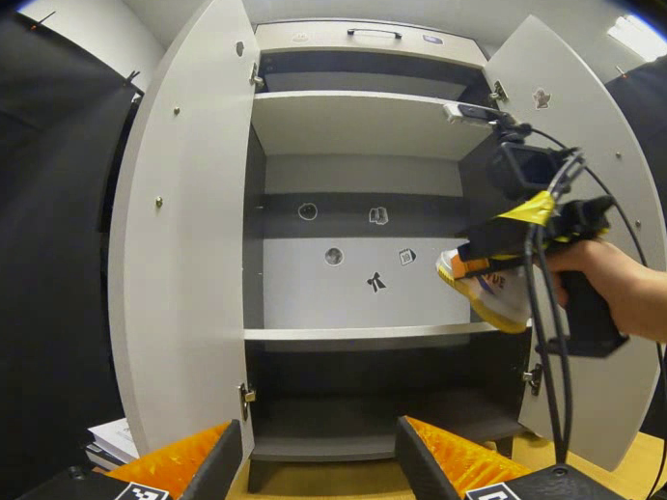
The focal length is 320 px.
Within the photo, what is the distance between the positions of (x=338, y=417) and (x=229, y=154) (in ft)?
1.686

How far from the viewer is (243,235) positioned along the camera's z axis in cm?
46.1

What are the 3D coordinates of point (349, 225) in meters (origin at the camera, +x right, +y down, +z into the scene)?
(0.037, -0.064, 0.693)

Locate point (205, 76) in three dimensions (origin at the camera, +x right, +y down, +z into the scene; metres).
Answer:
(-0.135, -0.222, 0.266)

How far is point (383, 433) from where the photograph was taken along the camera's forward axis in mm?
404

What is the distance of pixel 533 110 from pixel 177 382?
0.641 meters

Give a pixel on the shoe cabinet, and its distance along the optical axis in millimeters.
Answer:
[371,124], 589 millimeters

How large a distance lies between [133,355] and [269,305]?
0.512 meters

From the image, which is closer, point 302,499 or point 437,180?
point 302,499

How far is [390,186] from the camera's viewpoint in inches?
28.04

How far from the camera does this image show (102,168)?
0.783 metres

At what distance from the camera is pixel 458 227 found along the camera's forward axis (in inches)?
27.94

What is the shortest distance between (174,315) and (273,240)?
46.7 centimetres

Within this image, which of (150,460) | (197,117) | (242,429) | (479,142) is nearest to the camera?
(150,460)

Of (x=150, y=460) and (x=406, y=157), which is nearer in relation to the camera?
(x=150, y=460)

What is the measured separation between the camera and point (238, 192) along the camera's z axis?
1.393 feet

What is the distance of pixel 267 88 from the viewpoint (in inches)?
25.37

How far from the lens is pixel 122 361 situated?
14.5 centimetres
